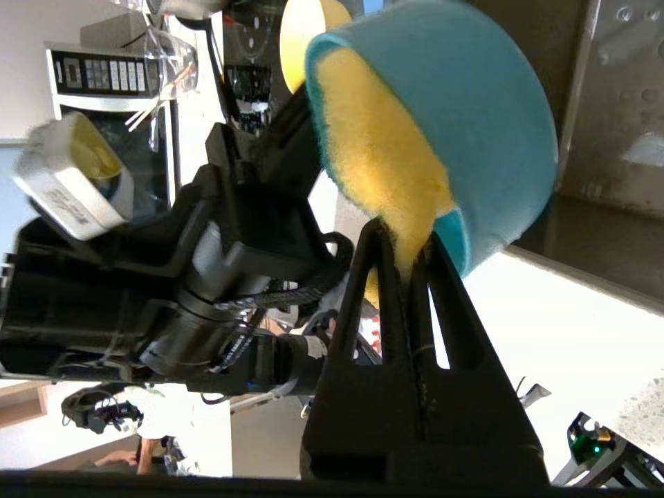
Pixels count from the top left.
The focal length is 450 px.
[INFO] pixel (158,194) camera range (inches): 49.1
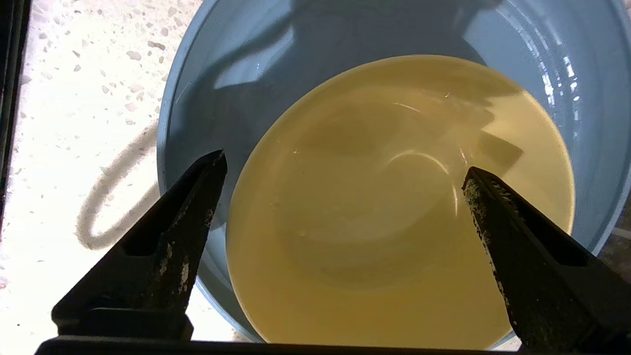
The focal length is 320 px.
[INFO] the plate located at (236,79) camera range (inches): 5.0
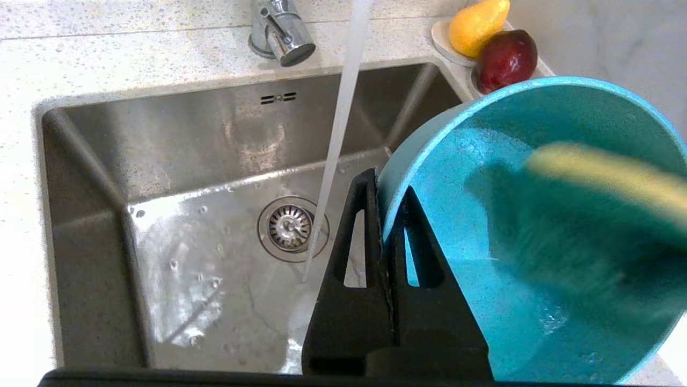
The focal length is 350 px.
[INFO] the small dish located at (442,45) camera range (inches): 19.7
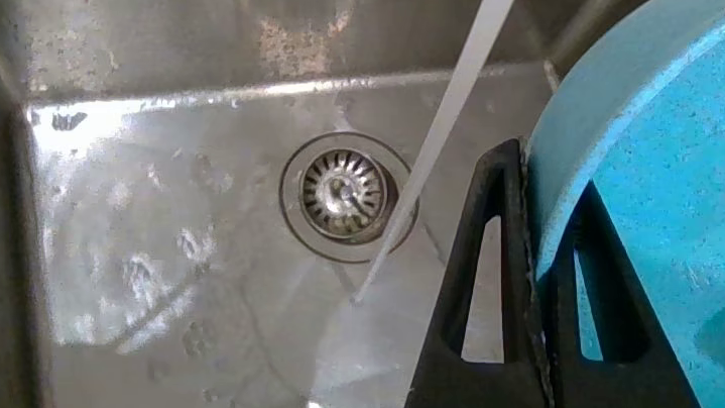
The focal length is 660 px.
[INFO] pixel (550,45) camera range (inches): 23.7
